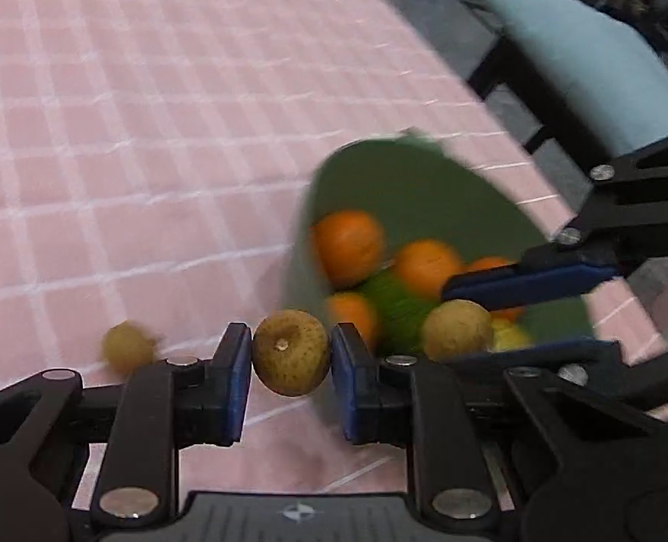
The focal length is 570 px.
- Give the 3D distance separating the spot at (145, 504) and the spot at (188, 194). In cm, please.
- 29.1 centimeters.
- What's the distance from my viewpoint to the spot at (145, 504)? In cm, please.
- 6.3 centimeters.
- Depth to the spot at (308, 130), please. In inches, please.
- 17.1 inches.
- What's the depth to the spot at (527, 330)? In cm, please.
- 35.7 centimeters.
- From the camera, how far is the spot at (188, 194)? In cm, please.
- 33.6 centimeters.
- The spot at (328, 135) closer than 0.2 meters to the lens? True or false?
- False.
